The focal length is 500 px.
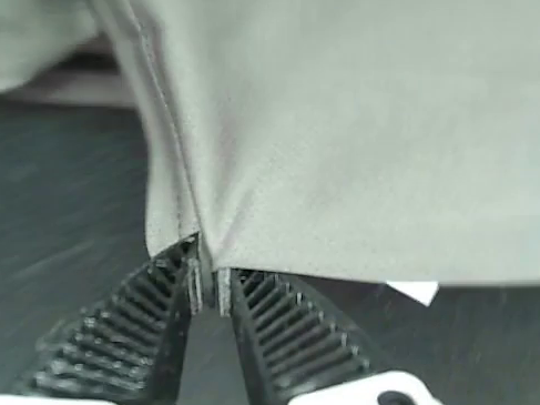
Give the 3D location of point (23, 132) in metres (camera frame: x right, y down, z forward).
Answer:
(-0.091, -0.026, 0.185)

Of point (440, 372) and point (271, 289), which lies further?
point (440, 372)

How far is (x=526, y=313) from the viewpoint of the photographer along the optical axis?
20.2cm

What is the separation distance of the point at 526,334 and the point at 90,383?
0.180m

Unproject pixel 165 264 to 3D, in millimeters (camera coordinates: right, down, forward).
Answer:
(-24, 15, 118)

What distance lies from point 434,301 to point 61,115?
15.8 centimetres

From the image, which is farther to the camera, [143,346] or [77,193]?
[77,193]

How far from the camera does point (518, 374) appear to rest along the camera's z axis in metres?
0.211

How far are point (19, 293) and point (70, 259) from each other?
0.095 feet

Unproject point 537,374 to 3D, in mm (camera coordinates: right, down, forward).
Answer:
(108, 69, 211)

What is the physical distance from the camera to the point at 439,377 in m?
0.213

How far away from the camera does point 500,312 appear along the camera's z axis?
0.664ft

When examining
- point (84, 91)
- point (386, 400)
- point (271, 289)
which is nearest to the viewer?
point (386, 400)

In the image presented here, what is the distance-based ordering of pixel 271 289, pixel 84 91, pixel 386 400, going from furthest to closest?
pixel 84 91, pixel 271 289, pixel 386 400

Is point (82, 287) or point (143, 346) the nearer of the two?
point (143, 346)

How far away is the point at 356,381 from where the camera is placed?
3.30 inches

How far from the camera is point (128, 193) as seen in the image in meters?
0.191

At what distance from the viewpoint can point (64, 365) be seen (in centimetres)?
8.5

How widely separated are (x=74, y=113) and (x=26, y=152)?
0.084 feet

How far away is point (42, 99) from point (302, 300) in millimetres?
128

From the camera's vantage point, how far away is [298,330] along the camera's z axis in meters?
0.099

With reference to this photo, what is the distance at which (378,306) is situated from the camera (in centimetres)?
20.3

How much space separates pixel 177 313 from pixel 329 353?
34 millimetres
